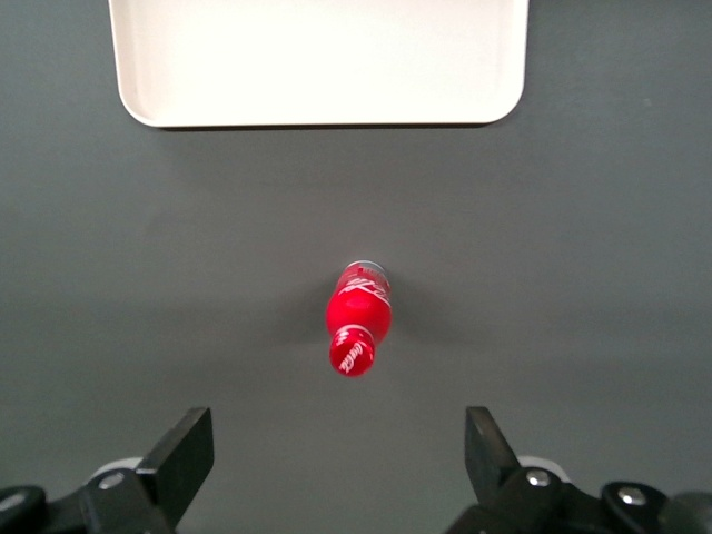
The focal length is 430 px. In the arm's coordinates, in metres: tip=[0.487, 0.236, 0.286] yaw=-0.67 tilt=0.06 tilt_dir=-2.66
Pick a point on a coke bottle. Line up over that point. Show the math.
Coke bottle: at (358, 318)
Where the gripper would land: (354, 295)
Gap right in the picture ≈ 0.004 m
Gap up in the picture ≈ -0.011 m
Picture right, in the arm's axes = (cos(yaw), sin(yaw)) = (cos(-0.67), sin(-0.67)) = (0.784, -0.621)
Picture up, in the arm's axes = (-sin(yaw), cos(yaw)) = (0.621, 0.784)
Move = gap right × picture right + gap up × picture up = 0.004 × (0.784, -0.621) + (-0.011) × (0.621, 0.784) = (-0.004, -0.011) m
New position = tip + move = (0.487, 0.236) + (-0.004, -0.011) = (0.483, 0.225) m
Length of the move = √((-0.004)² + (-0.011)²) = 0.012 m
Lined up to begin with (within 0.02 m)? 0.012 < 0.02, so yes
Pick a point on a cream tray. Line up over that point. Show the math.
Cream tray: at (319, 61)
Where the gripper would land: (354, 295)
Gap right in the picture ≈ -0.034 m
Gap up in the picture ≈ 0.200 m
Picture right, in the arm's axes = (cos(yaw), sin(yaw)) = (cos(-0.67), sin(-0.67)) = (0.784, -0.621)
Picture up, in the arm's axes = (-sin(yaw), cos(yaw)) = (0.621, 0.784)
Move = gap right × picture right + gap up × picture up = -0.034 × (0.784, -0.621) + 0.200 × (0.621, 0.784) = (0.098, 0.178) m
New position = tip + move = (0.487, 0.236) + (0.098, 0.178) = (0.585, 0.414) m
Length of the move = √(0.098² + 0.178²) = 0.203 m
Lined up to begin with (within 0.02 m)? 0.203 ≥ 0.02, so no
